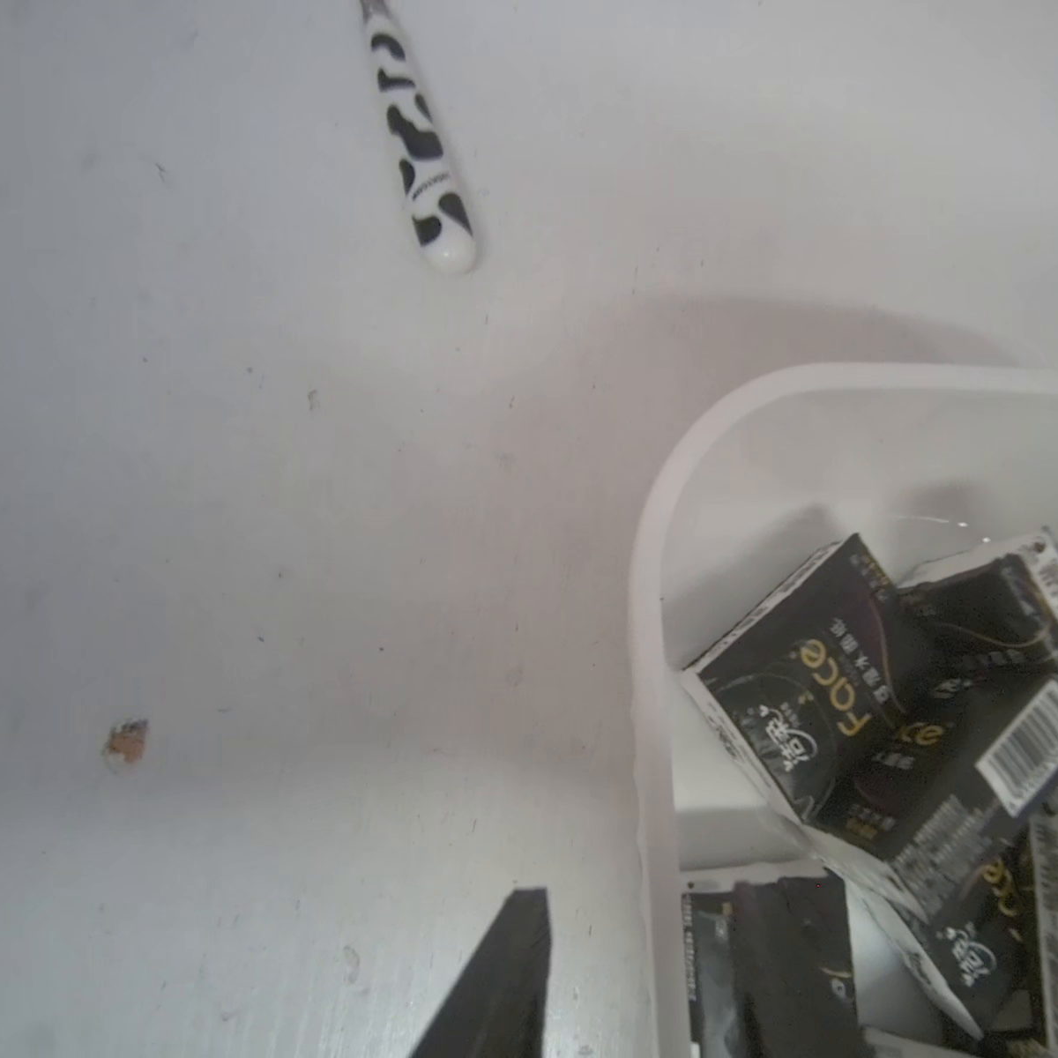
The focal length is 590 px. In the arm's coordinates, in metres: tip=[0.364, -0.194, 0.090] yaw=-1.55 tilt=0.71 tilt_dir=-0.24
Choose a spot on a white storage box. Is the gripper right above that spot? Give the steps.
White storage box: pixel (934, 460)
Spot straight below the gripper: (532, 798)
Gap right in the image ≈ 0.119 m
Gap up in the image ≈ 0.092 m
Image right, in the arm's axes = (cos(yaw), sin(yaw)) = (cos(-1.55), sin(-1.55)) = (0.021, -1.000)
Image up, in the arm's axes = (-sin(yaw), cos(yaw)) = (1.000, 0.021)
Move = gap right × image right + gap up × image up = 0.119 × (0.021, -1.000) + 0.092 × (1.000, 0.021) = (0.094, -0.117) m
Target = tip + move = (0.364, -0.194) + (0.094, -0.117) = (0.458, -0.311) m
Distance to move = √(0.094² + (-0.117)²) = 0.150 m
Lined up (within 0.02 m)? 0.150 ≥ 0.02, so no
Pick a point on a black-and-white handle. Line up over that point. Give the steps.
Black-and-white handle: pixel (428, 182)
Spot straight below the gripper: (532, 798)
Gap right in the image ≈ -0.036 m
Gap up in the image ≈ 0.169 m
Image right, in the arm's axes = (cos(yaw), sin(yaw)) = (cos(-1.55), sin(-1.55)) = (0.021, -1.000)
Image up, in the arm's axes = (-sin(yaw), cos(yaw)) = (1.000, 0.021)
Move = gap right × image right + gap up × image up = -0.036 × (0.021, -1.000) + 0.169 × (1.000, 0.021) = (0.168, 0.040) m
Target = tip + move = (0.364, -0.194) + (0.168, 0.040) = (0.532, -0.154) m
Distance to move = √(0.168² + 0.040²) = 0.173 m
Lined up to begin with (within 0.02 m)? 0.173 ≥ 0.02, so no
